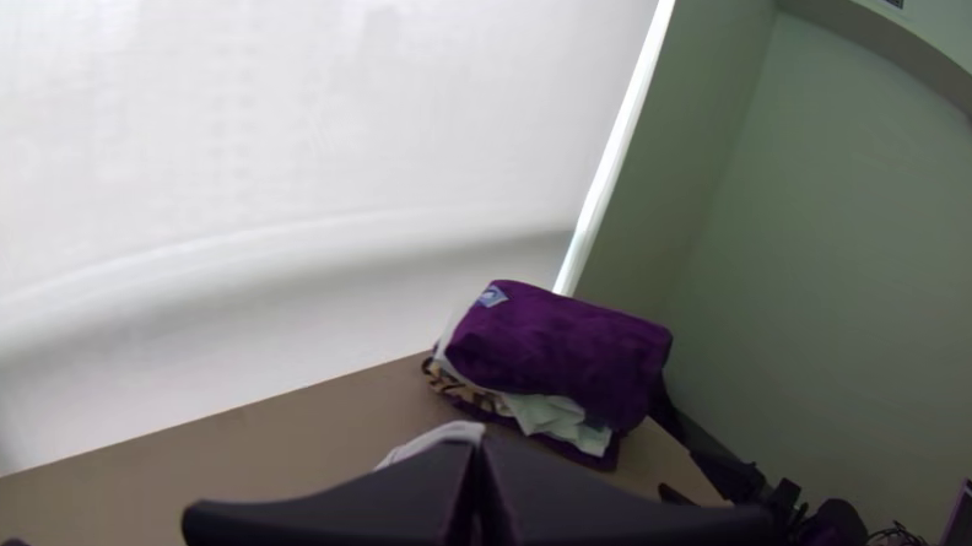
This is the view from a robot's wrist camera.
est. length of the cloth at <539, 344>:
291 mm
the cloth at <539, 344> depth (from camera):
555 mm
